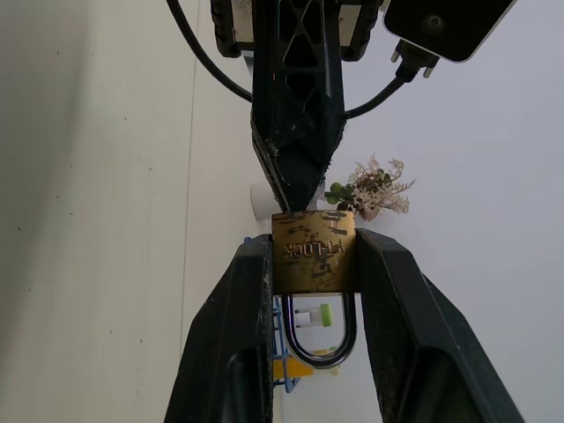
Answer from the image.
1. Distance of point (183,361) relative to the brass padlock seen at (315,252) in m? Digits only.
0.046
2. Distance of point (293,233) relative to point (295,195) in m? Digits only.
0.012
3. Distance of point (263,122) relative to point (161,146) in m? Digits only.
0.247
